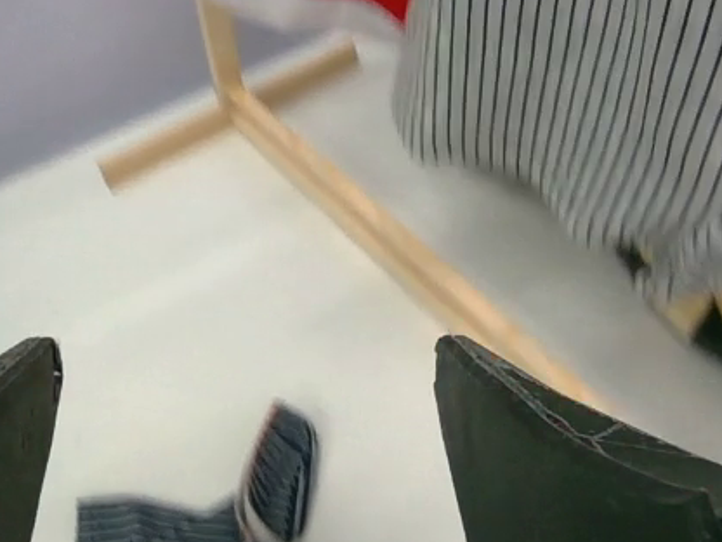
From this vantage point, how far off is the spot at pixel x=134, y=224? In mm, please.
It's about 612 mm away.
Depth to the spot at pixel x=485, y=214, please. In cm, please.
It's 59.9 cm away.
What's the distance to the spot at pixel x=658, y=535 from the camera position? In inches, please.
Depth: 2.8 in.
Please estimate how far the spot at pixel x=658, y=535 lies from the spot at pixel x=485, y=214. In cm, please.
About 53.5 cm apart.
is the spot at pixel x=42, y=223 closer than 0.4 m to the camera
No
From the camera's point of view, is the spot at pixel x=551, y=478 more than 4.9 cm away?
Yes
